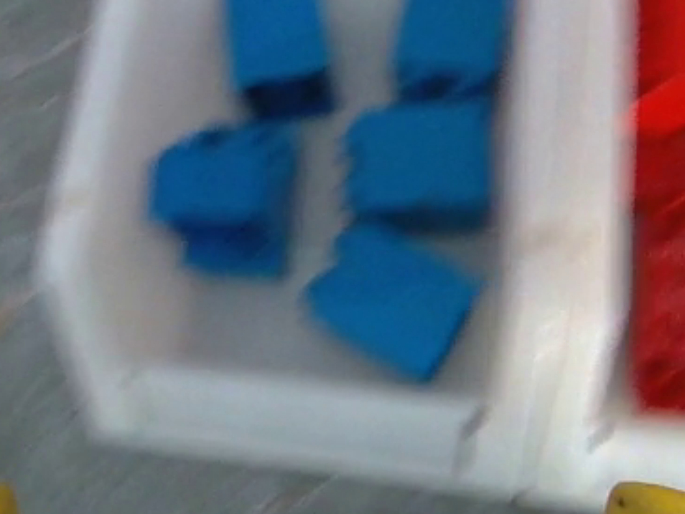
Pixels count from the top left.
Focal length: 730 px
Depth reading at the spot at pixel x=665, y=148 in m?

In this image, the depth of the spot at pixel x=665, y=148 is roughly 0.212 m.

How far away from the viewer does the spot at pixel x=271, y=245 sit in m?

Along the camera's viewing axis, the spot at pixel x=271, y=245 is 0.224 m out.

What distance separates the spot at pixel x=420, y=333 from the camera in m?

The spot at pixel x=420, y=333 has a depth from the camera of 0.203 m.

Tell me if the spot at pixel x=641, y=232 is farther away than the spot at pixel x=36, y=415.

Nope.

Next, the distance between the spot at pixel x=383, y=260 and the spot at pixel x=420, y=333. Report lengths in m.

The distance of the spot at pixel x=383, y=260 from the spot at pixel x=420, y=333 is about 0.023 m.

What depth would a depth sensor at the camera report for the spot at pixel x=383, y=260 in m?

Relative to the camera, the spot at pixel x=383, y=260 sits at a depth of 0.208 m.

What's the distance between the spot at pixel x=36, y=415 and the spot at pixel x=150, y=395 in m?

The spot at pixel x=36, y=415 and the spot at pixel x=150, y=395 are 0.072 m apart.

